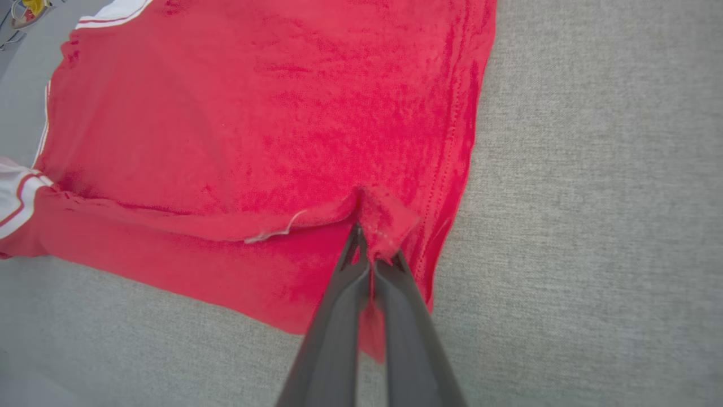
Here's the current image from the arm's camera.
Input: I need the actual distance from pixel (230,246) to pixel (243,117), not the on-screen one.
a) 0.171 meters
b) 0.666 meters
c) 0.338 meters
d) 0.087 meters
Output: d
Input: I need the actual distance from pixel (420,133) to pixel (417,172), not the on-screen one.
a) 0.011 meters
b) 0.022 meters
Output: b
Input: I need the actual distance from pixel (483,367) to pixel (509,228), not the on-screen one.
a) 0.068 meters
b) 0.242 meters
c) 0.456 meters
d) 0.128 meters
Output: a
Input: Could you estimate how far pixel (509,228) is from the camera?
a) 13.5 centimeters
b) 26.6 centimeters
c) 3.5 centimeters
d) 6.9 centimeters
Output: a
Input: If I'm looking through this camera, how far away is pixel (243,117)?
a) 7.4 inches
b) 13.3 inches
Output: a
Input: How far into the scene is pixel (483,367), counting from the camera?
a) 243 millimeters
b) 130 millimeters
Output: b
